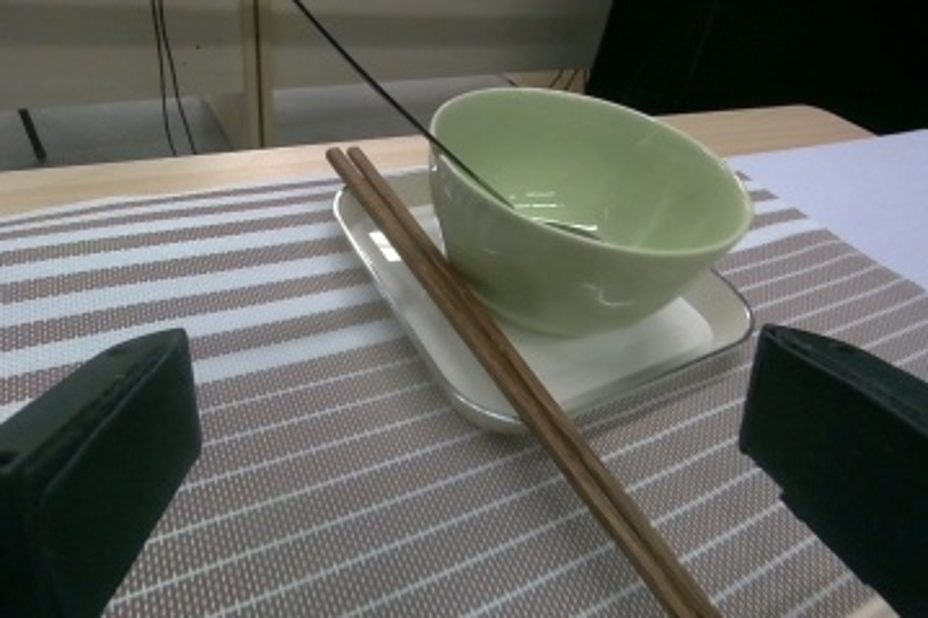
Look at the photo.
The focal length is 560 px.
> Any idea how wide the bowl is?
11.1 cm
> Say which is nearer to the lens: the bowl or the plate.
the plate
